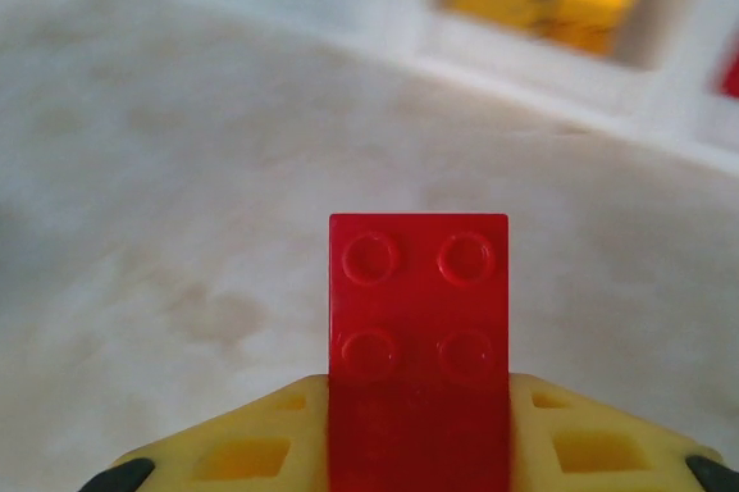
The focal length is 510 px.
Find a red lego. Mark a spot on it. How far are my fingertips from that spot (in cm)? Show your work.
Where the fingertips would meet: at (412, 405), depth ≈ 9.3 cm
Red lego: at (418, 281), depth ≈ 8.5 cm
Forward = object depth − fingertip depth = 8.5 − 9.3 = -0.8 cm
Right of the fingertips ≈ 0.1 cm
Down from the fingertips ≈ -2.4 cm
Straight-line distance = √(forward² + right² + down²) = √((-0.8)² + 0.1² + (-2.4)²) = 2.5 cm
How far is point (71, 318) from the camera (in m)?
0.223
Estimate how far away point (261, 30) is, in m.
0.277
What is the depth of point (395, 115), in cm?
25.7
